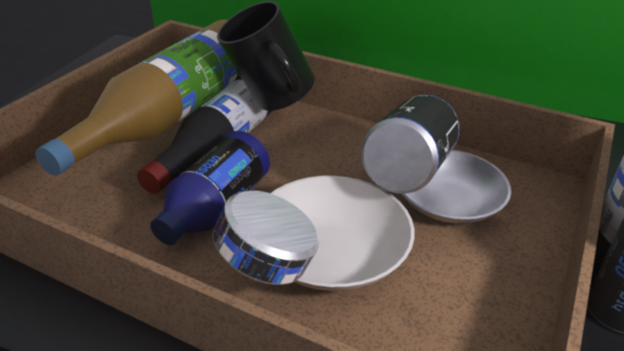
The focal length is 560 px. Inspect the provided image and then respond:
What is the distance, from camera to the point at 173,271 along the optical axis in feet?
1.39

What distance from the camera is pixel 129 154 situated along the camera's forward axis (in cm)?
67.0

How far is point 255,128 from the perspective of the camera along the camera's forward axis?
72.1 centimetres

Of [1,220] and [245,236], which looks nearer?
[245,236]

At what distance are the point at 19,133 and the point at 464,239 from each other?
0.50m

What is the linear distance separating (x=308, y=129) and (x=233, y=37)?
152 millimetres

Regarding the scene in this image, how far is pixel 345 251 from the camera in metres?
0.54

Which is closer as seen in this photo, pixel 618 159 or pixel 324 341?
pixel 324 341

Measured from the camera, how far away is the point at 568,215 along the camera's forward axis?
594 mm

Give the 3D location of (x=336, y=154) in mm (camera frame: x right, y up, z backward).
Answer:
(29, 25, -677)

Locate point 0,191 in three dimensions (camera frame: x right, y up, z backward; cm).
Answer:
(-34.0, -1.7, -61.2)

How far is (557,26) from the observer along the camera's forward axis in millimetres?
834

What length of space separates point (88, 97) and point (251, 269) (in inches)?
15.82

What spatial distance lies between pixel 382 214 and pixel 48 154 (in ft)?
1.05

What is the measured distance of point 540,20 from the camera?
0.84m

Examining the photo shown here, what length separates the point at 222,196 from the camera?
0.54 meters
